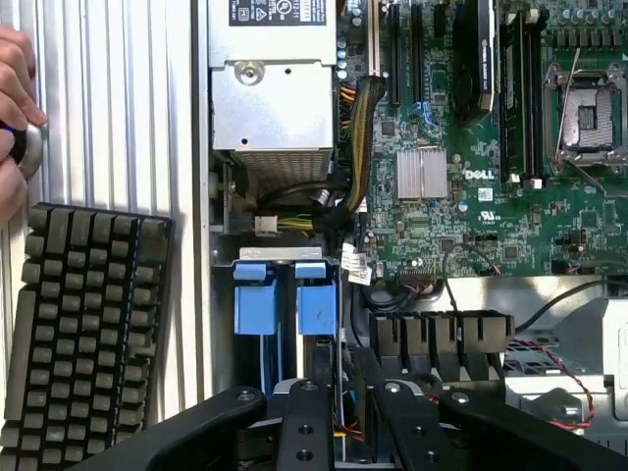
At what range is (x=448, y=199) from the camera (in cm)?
35.0

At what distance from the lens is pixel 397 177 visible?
0.339 m

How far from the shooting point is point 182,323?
36.6 cm

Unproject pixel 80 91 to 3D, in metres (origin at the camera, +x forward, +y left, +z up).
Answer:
(0.369, 0.225, 0.143)

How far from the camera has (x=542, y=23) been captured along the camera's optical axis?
1.108 ft

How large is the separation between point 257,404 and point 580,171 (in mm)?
336

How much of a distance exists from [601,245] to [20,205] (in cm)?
54.3

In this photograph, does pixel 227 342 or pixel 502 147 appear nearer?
pixel 227 342

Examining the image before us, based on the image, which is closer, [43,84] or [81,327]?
[81,327]

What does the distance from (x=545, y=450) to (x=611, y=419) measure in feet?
0.877

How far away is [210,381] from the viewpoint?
0.638 ft

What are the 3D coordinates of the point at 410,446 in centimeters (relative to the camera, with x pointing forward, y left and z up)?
(7.8, -2.0, -4.2)

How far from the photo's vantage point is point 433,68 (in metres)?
0.350

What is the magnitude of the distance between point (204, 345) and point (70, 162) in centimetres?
28.1

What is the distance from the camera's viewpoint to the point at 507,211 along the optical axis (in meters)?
0.351

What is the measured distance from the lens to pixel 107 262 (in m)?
0.335

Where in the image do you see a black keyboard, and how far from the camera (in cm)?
(83, 325), 33.3 cm

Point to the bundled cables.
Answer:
(358, 147)

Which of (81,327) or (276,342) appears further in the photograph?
(81,327)
